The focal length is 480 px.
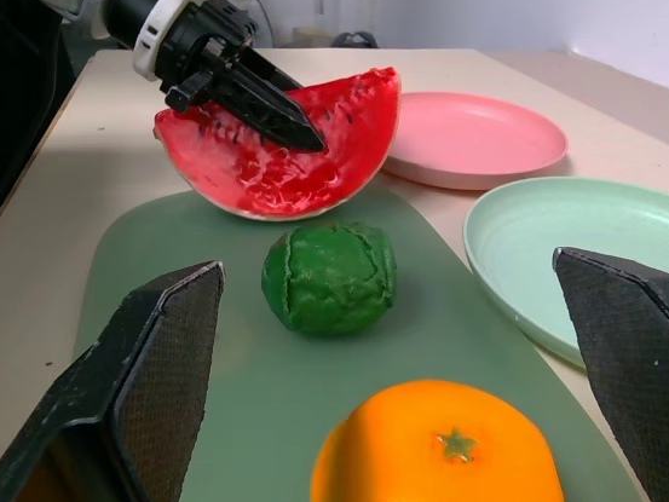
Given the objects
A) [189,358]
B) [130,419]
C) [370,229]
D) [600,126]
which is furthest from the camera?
[600,126]

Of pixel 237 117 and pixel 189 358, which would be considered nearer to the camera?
pixel 189 358

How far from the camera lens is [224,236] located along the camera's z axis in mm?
317

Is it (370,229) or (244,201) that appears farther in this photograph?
(244,201)

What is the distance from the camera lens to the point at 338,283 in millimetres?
206

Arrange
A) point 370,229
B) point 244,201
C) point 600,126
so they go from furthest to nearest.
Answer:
point 600,126
point 244,201
point 370,229

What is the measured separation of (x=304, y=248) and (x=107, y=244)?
0.158m

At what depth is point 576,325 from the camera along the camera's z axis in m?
0.093

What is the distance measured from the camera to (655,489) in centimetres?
7.0

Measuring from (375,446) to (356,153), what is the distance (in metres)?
0.211

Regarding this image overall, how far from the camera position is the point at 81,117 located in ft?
1.644

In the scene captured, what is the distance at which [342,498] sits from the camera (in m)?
0.121

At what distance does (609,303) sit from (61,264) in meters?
0.292

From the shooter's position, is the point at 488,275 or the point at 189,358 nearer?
the point at 189,358

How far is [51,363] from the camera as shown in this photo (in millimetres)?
221

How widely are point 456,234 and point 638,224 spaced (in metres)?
0.130

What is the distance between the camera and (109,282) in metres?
0.270

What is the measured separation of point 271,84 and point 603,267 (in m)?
0.251

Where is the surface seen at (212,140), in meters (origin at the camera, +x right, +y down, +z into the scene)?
(-0.077, -0.070, 0.300)

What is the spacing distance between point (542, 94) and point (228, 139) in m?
0.473

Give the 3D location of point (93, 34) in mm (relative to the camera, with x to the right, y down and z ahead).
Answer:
(-142, -128, 277)

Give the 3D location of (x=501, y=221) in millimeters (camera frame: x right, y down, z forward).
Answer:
(113, -20, 318)

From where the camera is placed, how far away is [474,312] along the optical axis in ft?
0.830
